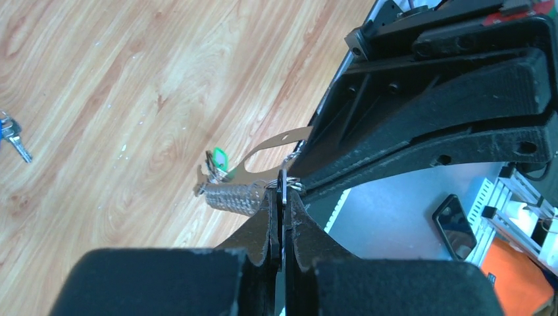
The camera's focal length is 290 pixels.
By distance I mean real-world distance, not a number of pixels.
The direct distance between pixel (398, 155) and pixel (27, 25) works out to 0.41 m.
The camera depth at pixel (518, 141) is 0.12 m.
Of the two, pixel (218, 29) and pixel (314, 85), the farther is pixel (314, 85).
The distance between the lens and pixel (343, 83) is 0.17 m.
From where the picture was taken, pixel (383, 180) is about 0.54 m away.
